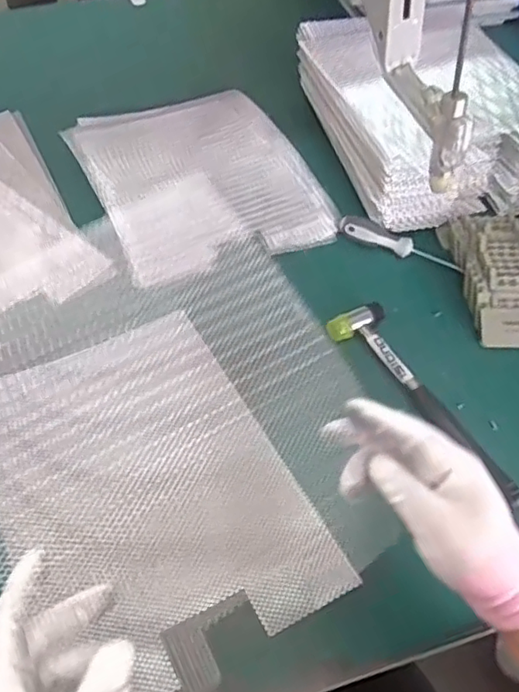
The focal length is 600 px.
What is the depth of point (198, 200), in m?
0.78
